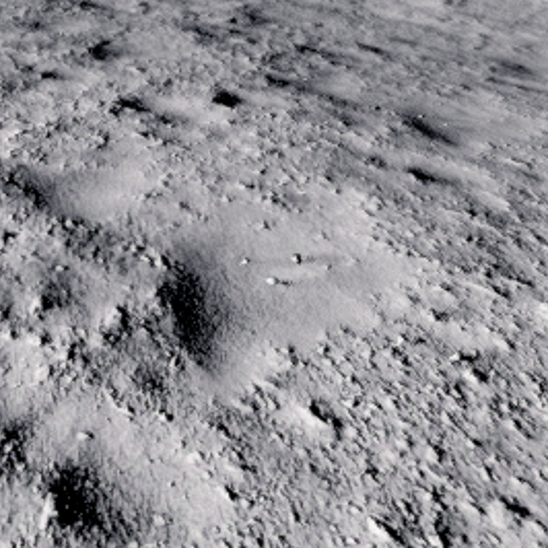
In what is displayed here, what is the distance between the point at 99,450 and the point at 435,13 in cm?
1368

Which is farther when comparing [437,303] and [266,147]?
[266,147]

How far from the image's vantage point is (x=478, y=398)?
3.25m

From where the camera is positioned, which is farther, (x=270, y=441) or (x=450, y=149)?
(x=450, y=149)

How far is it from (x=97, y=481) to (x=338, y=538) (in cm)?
89

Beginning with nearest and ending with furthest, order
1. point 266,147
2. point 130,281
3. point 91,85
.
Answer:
point 130,281
point 266,147
point 91,85

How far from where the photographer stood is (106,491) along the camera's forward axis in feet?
7.96

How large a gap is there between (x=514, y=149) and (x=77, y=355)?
16.2 ft

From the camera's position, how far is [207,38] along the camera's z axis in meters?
9.59

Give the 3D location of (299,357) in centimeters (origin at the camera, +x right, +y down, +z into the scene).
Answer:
(9, 40, 331)

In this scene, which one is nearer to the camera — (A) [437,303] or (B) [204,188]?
(A) [437,303]

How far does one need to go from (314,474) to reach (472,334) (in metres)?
1.38

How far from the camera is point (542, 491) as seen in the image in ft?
9.30

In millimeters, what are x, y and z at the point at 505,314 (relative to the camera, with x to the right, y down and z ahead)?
(1175, 208, 3908)

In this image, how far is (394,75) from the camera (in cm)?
882

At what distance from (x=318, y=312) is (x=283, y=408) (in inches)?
31.7

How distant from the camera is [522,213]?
5250 mm

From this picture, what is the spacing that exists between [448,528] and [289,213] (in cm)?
250

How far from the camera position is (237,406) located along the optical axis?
294 cm

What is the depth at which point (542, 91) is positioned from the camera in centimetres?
897

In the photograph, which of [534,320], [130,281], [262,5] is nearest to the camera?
[130,281]

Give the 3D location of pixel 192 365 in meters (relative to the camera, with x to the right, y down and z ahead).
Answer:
(-0.40, 0.43, 3.12)

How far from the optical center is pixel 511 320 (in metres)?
3.86
